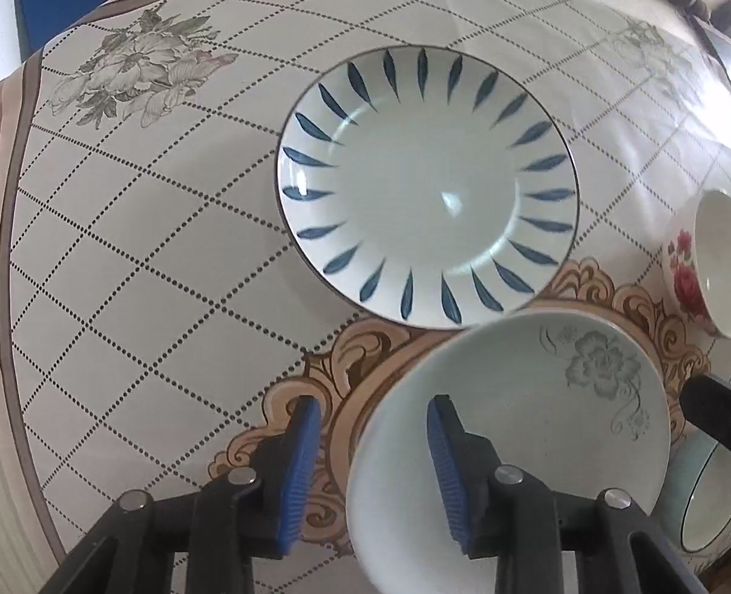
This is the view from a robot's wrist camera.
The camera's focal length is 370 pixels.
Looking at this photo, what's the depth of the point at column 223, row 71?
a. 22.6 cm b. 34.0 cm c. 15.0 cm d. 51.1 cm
a

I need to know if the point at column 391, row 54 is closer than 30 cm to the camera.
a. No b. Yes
b

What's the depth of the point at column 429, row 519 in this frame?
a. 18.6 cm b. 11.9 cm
a

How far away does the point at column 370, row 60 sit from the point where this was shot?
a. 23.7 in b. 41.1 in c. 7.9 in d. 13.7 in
c

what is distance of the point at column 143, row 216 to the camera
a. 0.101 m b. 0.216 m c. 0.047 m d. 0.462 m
b

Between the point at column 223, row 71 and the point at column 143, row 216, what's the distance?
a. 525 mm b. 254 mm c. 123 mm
c

